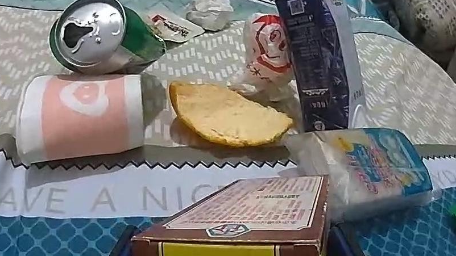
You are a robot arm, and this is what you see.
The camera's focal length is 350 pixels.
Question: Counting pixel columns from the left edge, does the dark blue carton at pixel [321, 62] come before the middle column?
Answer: no

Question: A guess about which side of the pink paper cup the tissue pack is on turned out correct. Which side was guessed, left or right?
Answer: right

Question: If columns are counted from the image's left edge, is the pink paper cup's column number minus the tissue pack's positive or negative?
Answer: negative

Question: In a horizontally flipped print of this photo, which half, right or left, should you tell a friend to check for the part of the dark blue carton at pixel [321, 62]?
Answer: left

